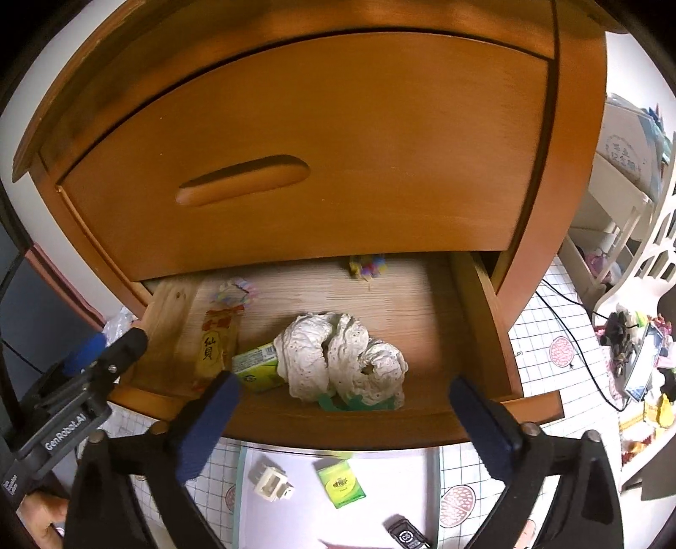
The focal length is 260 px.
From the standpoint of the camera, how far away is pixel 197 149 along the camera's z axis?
0.402ft

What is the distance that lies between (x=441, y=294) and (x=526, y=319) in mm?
295

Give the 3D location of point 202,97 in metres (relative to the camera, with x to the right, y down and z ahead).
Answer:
(-0.077, -0.109, 0.095)

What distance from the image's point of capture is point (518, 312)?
0.236 metres

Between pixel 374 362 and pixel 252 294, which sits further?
pixel 252 294

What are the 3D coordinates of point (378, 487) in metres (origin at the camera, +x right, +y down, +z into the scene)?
(0.052, 0.282, 0.308)

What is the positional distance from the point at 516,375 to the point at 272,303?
268 mm

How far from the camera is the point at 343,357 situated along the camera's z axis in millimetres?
225

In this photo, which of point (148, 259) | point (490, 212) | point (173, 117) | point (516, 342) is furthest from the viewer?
point (516, 342)

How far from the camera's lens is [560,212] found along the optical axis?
0.437 feet

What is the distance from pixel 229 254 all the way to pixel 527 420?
0.241 metres

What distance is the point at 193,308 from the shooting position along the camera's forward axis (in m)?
0.321

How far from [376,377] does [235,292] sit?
21.2cm

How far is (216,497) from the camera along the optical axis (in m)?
0.315

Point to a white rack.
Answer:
(634, 254)

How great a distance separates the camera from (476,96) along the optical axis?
0.092 meters

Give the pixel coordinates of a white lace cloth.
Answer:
(342, 355)

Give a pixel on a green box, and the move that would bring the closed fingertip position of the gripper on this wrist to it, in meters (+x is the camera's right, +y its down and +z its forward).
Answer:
(258, 370), offset (-0.076, 0.028, 0.087)

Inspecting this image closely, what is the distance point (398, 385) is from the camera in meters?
0.216

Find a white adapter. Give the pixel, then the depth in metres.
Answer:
(273,486), 0.311 metres

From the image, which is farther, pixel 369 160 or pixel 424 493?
pixel 424 493
